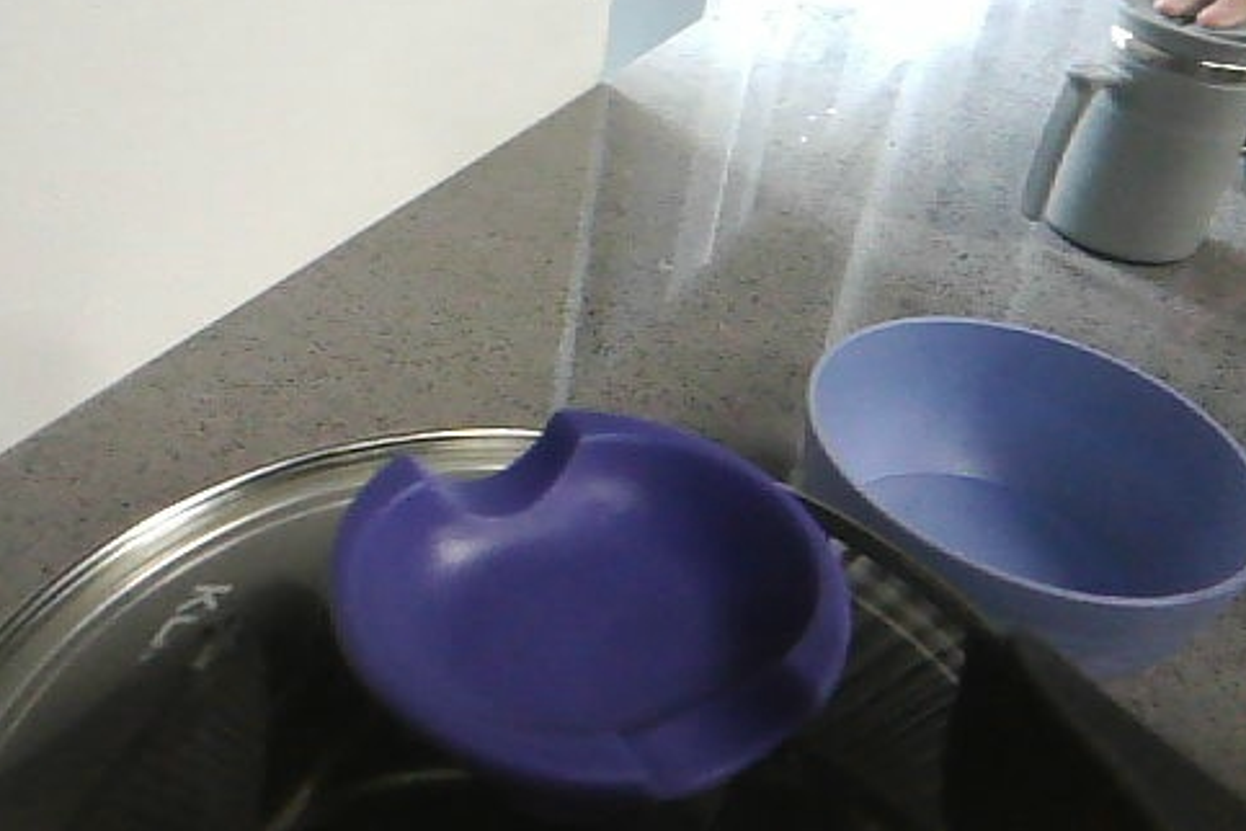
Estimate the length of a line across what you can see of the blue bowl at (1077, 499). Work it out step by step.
True size ≈ 15.6 cm
Opposite edges: (840, 344), (1228, 603)
Size in the image = √((1228 − 840)² + (603 − 344)²) = 467 px
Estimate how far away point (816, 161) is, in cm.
72.6
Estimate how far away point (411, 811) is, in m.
0.18
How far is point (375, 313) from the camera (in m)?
0.53
